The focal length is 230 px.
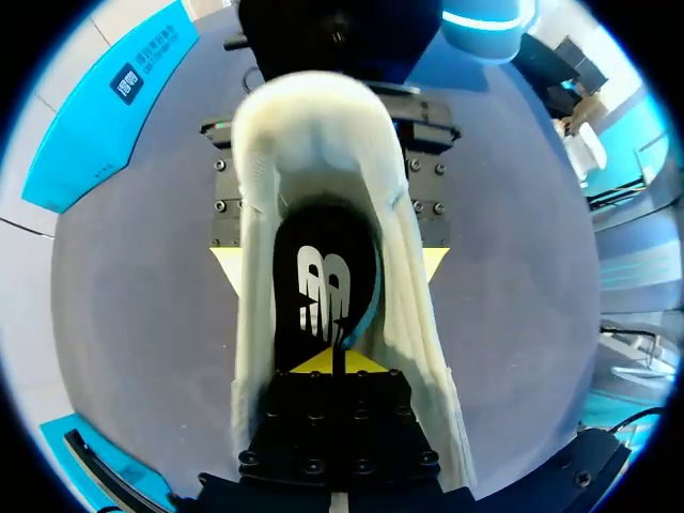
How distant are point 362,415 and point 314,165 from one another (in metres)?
0.08

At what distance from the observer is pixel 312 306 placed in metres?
0.10

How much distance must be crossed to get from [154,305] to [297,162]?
0.626 ft

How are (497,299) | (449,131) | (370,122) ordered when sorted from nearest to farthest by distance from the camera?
(370,122), (449,131), (497,299)

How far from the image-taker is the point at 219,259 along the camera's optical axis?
0.09 metres

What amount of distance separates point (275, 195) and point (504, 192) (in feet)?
0.69

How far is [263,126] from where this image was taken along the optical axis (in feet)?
0.14

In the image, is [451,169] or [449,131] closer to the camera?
[449,131]

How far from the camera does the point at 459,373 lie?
0.481ft

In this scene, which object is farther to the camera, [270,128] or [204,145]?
[204,145]

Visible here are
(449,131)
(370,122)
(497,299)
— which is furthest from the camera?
(497,299)

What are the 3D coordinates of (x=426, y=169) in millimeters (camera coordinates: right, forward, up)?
(42, 97, 45)

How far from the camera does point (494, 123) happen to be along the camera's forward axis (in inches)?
7.08

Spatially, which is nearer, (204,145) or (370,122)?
(370,122)

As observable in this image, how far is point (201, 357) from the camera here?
14.6cm

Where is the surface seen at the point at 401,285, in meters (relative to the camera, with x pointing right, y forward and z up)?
(0.020, 0.071, -0.008)

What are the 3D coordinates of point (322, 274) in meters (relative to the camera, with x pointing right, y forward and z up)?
(-0.008, 0.104, -0.006)

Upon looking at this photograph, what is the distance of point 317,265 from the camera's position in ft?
0.34

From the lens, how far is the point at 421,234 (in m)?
0.10

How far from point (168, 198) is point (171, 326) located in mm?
119

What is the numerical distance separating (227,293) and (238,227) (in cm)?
8.3

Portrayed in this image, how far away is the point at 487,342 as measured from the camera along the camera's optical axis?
150 millimetres

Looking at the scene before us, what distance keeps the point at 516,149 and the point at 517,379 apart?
0.25 metres
